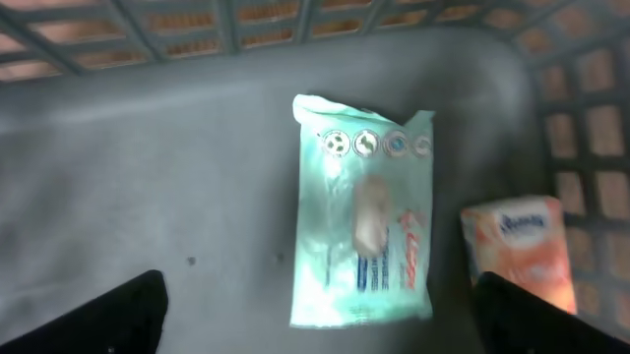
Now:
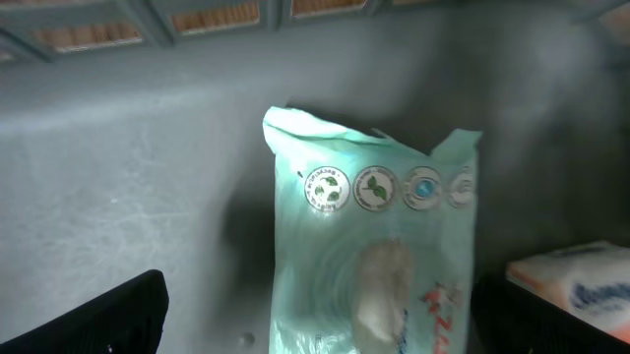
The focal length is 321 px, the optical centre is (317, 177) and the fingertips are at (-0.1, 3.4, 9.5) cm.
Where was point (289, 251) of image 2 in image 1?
[312, 184]
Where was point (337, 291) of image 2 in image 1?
[342, 213]
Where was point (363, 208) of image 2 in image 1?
[358, 155]
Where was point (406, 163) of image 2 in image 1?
[385, 128]
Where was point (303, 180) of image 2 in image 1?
[320, 138]
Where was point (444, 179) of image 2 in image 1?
[410, 138]
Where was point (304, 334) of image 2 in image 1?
[320, 245]
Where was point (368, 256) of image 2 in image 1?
[361, 187]
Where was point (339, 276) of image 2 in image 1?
[343, 202]
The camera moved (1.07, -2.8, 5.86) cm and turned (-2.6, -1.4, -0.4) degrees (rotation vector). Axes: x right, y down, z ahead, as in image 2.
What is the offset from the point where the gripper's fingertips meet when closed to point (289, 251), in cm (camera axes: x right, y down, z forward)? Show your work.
Same point in image 1: (312, 184)
Lens distortion: small
Corrected for the turn = (312, 184) rotated by (2.6, 1.4, 0.4) degrees = (320, 169)
Parallax in y = 169 − 251 = -82 px
Pixels from centre = 169 − 177 = -8 px
Depth = (focal length × move down − pixels from centre × move ahead) ÷ parallax = (321 × (-2.8) − (-8) × 5.86) ÷ (-82) = (-898.8 − (-46.88)) ÷ (-82) = -851.92 ÷ (-82) = 10.4 cm
Right of the camera = (x − centre x) × depth ÷ focal length = (289 − 317) × 10.4 ÷ 321 = -0.9 cm
Down from the camera = (y − centre y) × depth ÷ focal length = (251 − 177) × 10.4 ÷ 321 = 2.4 cm
From the fingertips = (right, down, depth) − fingertips = (-0.9, 2.4, 10.4) − (-0.1, 3.4, 9.5) = (-0.8, -1.0, 0.9) cm
Would the fingertips close on that exact spot? maybe
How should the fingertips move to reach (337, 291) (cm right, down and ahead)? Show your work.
Same point in image 1: (342, 213)
Lens distortion: small
Corrected for the turn = (342, 213) rotated by (2.6, 1.4, 0.4) degrees = (350, 199)
Parallax in y = 199 − 291 = -92 px
Pixels from centre = 199 − 177 = 22 px
Depth = (focal length × move down − pixels from centre × move ahead) ÷ parallax = (321 × (-2.8) − 22 × 5.86) ÷ (-92) = (-898.8 − 128.92) ÷ (-92) = -1027.72 ÷ (-92) = 11.2 cm
Right of the camera = (x − centre x) × depth ÷ focal length = (337 − 317) × 11.2 ÷ 321 = 0.7 cm
Down from the camera = (y − centre y) × depth ÷ focal length = (291 − 177) × 11.2 ÷ 321 = 4.0 cm
From the fingertips = (right, down, depth) − fingertips = (0.7, 4.0, 11.2) − (-0.1, 3.4, 9.5) = (0.8, 0.6, 1.7) cm
Would the fingertips close on that exact spot? maybe
